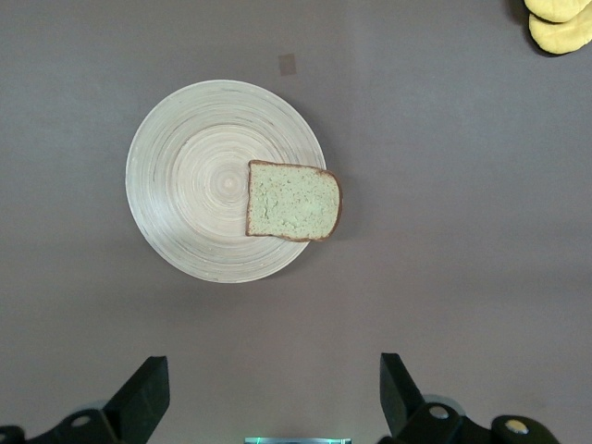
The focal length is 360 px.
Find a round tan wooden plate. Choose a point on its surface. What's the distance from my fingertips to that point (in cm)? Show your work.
Where the fingertips would meet: at (276, 361), depth ≈ 16.4 cm
Round tan wooden plate: at (190, 177), depth ≈ 56.2 cm
Forward = object depth - fingertip depth = 56.2 - 16.4 = 39.8 cm
Right of the fingertips ≈ -16.0 cm
Down from the fingertips ≈ -13.9 cm
Total distance = √(forward² + right² + down²) = √(39.8² + (-16.0)² + (-13.9)²) = 45.1 cm
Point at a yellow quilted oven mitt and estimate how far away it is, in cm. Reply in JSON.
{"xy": [560, 18], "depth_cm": 48.5}
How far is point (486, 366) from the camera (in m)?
0.609
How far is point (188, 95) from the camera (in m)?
0.517
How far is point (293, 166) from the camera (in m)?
0.520
